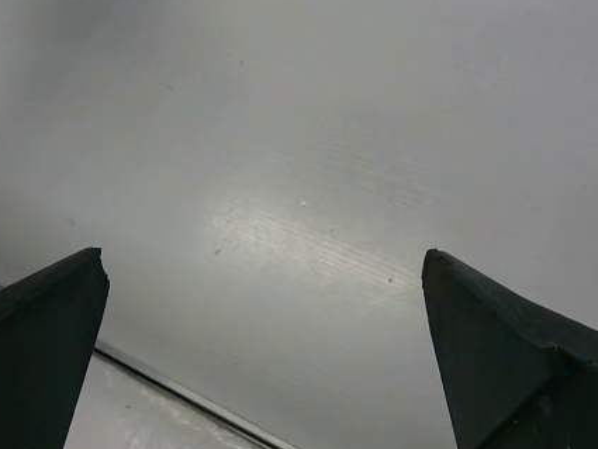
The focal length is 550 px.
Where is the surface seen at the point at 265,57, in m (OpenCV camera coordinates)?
(-0.031, -0.154, 0.499)

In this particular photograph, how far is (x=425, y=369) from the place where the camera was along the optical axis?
39.0 cm

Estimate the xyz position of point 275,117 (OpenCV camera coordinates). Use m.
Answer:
(-0.021, -0.094, 0.479)

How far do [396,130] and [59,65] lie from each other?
1.253ft

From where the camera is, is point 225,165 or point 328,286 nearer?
point 328,286

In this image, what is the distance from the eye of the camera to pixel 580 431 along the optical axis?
7.2cm

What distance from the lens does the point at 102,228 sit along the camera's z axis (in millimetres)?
511

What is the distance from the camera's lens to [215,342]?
446 millimetres

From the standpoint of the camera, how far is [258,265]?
0.451m

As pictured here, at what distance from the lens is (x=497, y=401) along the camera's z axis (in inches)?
3.93

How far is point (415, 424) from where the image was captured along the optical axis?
0.384m

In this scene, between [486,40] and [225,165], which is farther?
[225,165]

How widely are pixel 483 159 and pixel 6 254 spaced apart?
0.455 m

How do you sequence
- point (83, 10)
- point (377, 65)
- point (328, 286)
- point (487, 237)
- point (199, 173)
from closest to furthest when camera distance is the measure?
point (487, 237) → point (328, 286) → point (377, 65) → point (199, 173) → point (83, 10)

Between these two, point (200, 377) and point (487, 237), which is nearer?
point (487, 237)

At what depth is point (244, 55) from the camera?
1.663 ft

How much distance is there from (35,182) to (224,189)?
0.715ft

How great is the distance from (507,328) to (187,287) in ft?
1.298

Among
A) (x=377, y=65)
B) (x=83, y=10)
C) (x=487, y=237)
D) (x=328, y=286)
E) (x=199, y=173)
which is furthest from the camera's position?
(x=83, y=10)

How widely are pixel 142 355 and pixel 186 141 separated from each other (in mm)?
192

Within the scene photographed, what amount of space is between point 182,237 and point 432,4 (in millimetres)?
291

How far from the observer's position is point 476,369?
110mm

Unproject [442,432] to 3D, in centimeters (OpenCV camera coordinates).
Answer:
(9.5, 13.8, 37.7)
